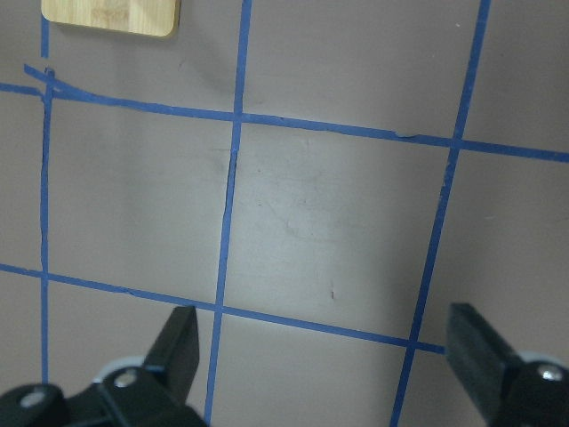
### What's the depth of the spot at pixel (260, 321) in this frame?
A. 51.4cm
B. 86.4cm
A

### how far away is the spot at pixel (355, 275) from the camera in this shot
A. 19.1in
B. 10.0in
A

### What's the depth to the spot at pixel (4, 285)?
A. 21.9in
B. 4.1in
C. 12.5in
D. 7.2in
A

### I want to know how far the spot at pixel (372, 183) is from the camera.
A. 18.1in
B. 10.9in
A

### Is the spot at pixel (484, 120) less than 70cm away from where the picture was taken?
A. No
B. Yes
B

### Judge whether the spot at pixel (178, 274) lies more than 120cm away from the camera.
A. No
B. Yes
A

